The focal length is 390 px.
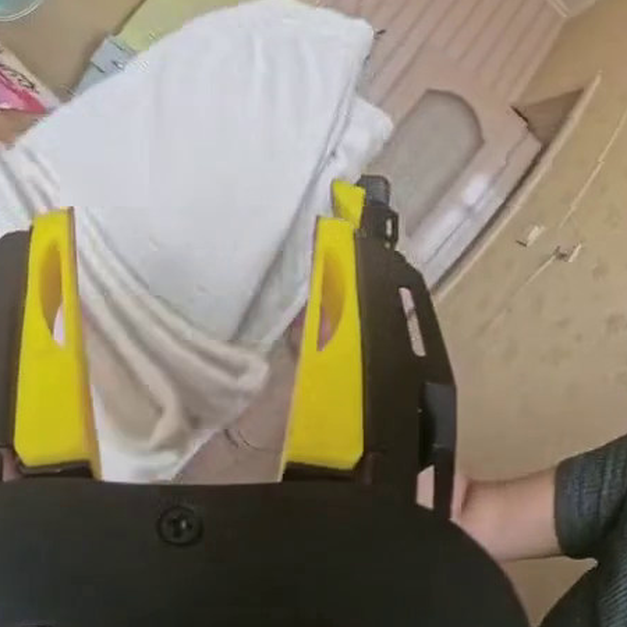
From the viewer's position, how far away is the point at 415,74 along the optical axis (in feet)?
9.425

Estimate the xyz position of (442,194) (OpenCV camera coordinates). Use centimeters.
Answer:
(113.3, -94.7, 323.9)

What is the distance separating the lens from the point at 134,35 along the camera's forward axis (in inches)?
84.93

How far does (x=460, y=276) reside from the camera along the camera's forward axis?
2202mm

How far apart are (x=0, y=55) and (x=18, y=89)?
39.4 centimetres

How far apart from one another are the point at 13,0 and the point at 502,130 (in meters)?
3.657

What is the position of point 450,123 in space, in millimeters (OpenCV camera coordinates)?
(1240, -1503, 3038)

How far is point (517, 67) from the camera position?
2929 millimetres

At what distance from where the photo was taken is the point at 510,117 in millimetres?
3066

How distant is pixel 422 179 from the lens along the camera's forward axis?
10.434 ft

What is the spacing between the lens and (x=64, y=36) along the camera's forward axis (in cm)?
172.3

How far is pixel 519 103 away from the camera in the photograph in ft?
9.848

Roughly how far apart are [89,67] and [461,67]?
10.041 ft

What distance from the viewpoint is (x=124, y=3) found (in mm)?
1951

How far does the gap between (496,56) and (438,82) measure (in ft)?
2.218

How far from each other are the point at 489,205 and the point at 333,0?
217.3 centimetres

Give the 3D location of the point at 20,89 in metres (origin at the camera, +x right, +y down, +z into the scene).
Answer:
(-1.105, -0.836, 1.040)
